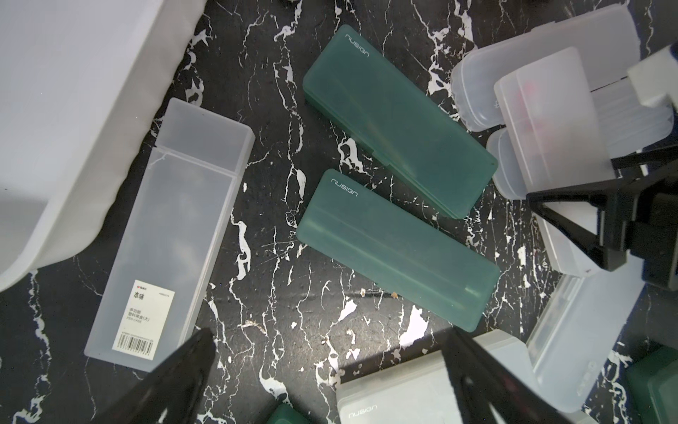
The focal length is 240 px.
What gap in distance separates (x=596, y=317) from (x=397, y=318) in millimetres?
221

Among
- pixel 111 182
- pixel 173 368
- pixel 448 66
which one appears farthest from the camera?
pixel 448 66

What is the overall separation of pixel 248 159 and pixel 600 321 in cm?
40.8

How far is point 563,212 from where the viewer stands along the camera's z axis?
0.20 metres

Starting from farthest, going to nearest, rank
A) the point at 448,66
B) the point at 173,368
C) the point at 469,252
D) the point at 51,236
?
the point at 448,66 > the point at 469,252 > the point at 51,236 > the point at 173,368

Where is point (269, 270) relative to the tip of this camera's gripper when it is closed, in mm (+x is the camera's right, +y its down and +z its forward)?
(-60, 7, 135)

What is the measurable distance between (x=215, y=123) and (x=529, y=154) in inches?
11.32

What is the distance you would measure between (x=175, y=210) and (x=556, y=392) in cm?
42.1

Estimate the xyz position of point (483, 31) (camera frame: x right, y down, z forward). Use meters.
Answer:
(0.166, -0.179, 0.258)

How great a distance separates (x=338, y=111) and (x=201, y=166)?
12.7 cm

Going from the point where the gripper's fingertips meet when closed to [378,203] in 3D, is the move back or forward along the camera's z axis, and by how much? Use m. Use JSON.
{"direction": "forward", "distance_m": 0.121}

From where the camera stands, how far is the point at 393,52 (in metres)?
0.25

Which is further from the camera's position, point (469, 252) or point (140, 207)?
point (469, 252)

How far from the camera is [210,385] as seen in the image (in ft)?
0.73

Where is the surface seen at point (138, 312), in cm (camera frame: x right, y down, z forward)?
(-15.6, 8.0, 19.1)

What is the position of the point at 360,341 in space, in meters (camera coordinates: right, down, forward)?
(0.030, 0.128, 0.241)

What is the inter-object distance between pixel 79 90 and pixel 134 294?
0.14m

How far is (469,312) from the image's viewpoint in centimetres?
22.8

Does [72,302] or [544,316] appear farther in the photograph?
[544,316]

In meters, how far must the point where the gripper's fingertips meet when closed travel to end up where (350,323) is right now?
0.16

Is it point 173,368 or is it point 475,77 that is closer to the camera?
point 173,368

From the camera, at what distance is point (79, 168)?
0.15 metres

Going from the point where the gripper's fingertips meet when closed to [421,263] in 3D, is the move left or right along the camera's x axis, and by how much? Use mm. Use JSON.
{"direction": "right", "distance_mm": 84}

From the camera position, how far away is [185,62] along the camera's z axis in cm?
22.3

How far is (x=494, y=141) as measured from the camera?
0.24 m

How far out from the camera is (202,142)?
20.1 centimetres

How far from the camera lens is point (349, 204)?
0.21m
